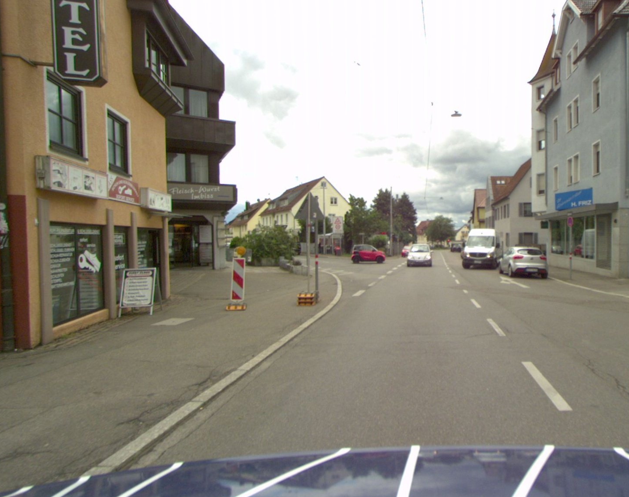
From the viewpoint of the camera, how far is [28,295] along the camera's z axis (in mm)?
7230

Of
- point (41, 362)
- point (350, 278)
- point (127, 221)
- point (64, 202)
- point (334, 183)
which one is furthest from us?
point (334, 183)

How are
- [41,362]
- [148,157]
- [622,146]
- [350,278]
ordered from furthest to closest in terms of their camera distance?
[350,278] → [622,146] → [148,157] → [41,362]

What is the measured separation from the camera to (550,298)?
10.5 metres

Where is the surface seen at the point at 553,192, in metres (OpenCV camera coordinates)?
(15.58, -3.71, 22.86)

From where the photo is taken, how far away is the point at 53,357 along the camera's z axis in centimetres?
728

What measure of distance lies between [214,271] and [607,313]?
16.3 meters

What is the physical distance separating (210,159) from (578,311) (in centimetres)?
1645

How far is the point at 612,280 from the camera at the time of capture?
14138mm

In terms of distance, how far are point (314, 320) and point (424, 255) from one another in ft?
62.4

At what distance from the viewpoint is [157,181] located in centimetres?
1295

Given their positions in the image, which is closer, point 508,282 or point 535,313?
point 535,313

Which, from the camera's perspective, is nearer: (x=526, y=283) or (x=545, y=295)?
(x=545, y=295)

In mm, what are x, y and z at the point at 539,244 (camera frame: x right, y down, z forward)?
(22759, -351, 35775)

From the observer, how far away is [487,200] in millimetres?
56615

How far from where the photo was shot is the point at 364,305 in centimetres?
1121

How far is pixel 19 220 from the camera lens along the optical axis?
7075mm

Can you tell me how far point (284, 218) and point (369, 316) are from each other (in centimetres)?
6244

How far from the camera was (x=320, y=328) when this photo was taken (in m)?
8.45

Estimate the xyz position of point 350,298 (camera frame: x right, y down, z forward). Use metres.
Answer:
(1.28, 1.62, 12.75)

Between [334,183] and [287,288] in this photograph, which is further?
[334,183]

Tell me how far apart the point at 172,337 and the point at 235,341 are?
131cm

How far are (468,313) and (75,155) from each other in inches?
335
